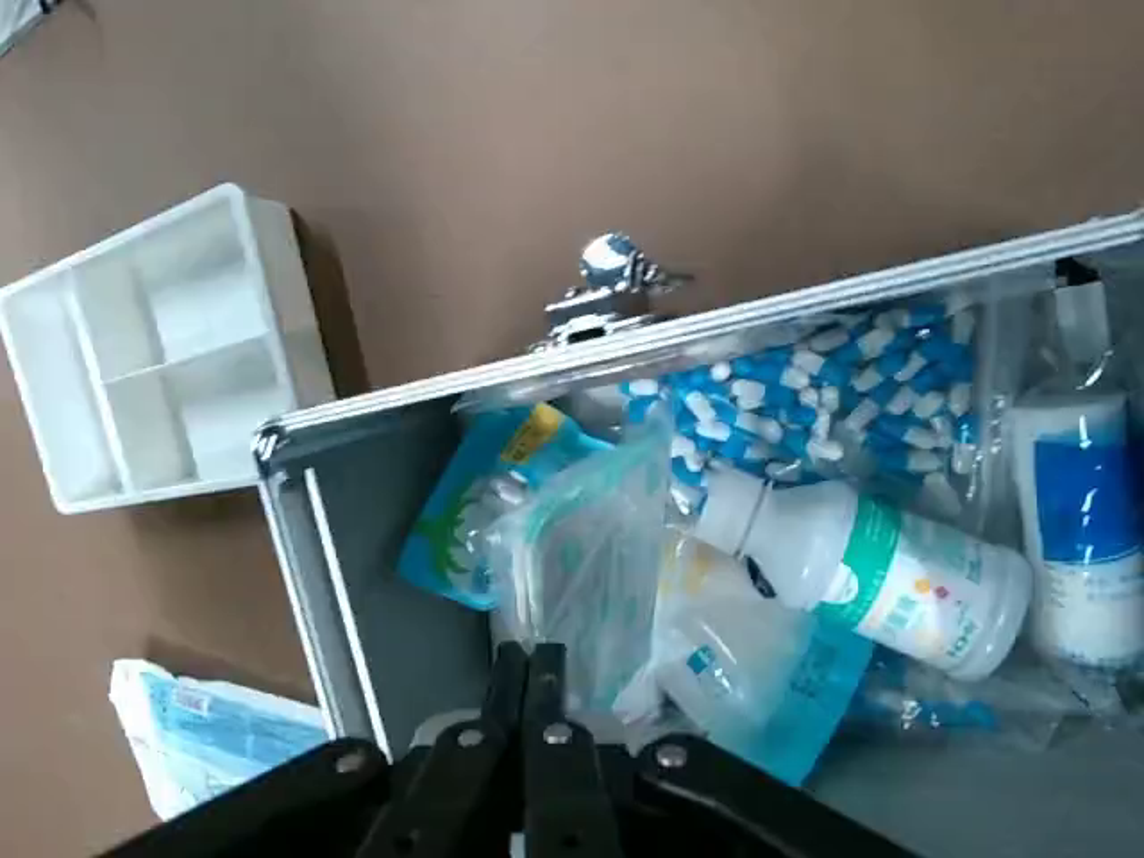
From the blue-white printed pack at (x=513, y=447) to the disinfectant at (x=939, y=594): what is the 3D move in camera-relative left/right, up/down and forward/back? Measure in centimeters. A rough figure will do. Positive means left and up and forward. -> -14, -4, -7
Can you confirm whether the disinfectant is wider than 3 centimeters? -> yep
